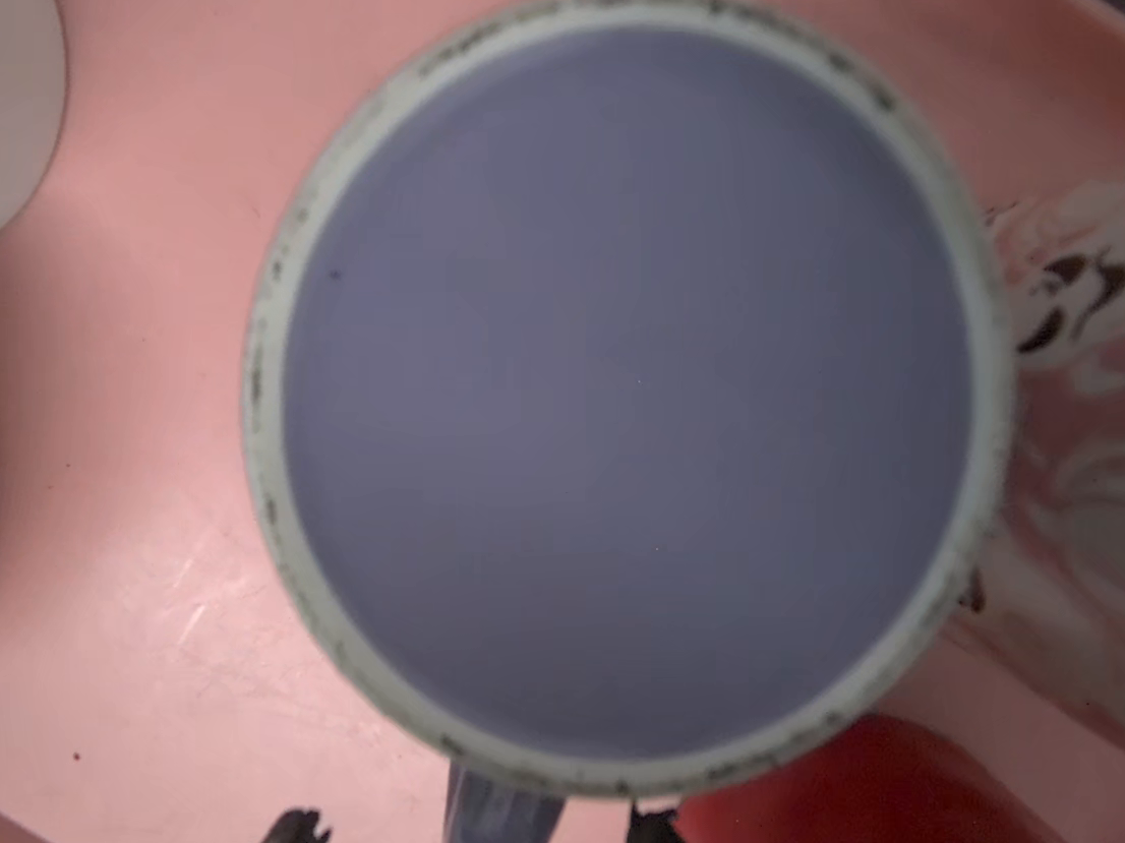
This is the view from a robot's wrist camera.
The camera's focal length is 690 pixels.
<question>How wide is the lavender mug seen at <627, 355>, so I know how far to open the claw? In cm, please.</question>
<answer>7.4 cm</answer>
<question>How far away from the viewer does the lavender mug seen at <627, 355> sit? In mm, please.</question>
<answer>67 mm</answer>
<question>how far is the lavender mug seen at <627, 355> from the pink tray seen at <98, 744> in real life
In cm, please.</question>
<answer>16.5 cm</answer>
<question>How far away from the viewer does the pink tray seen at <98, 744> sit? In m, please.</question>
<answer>0.168 m</answer>
